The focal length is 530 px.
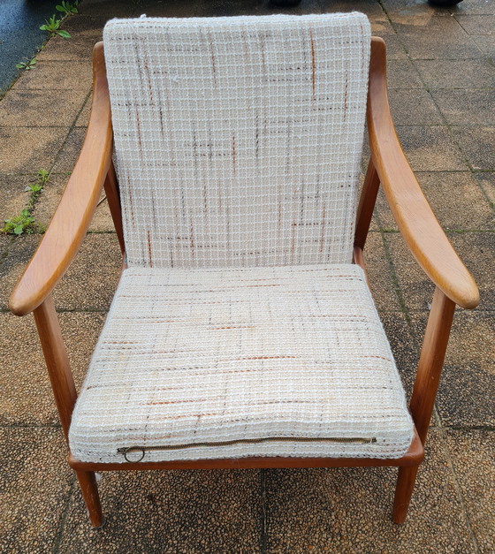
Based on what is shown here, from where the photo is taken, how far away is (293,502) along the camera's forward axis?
1.50m

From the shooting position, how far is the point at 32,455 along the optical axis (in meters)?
1.62

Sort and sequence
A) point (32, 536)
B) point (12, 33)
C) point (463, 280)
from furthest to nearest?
point (12, 33) > point (32, 536) > point (463, 280)

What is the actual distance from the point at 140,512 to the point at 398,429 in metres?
0.78

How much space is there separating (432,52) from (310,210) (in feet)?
10.7

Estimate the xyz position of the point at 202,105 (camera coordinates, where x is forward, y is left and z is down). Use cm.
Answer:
(147, 12, -48)

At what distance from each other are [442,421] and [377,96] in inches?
40.2

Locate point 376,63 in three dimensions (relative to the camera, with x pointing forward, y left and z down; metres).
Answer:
(1.47, -0.36, -0.59)

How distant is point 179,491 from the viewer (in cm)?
152

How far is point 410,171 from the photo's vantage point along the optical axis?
54.0 inches

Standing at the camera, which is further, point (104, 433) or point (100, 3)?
point (100, 3)

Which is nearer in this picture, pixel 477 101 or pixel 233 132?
pixel 233 132

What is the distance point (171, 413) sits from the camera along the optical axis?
3.73ft

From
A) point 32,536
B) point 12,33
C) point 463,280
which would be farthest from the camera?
point 12,33

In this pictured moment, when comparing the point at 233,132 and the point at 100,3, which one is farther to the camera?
the point at 100,3

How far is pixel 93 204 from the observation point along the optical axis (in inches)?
52.3

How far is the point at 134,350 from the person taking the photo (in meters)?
1.28

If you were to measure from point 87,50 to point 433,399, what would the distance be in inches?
160

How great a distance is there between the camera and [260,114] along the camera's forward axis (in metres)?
1.48

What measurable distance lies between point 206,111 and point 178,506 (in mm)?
1109

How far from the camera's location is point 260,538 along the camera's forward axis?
142cm

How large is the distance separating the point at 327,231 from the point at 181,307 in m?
0.50

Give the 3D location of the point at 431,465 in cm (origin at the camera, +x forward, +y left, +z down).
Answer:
(158, -55, 56)
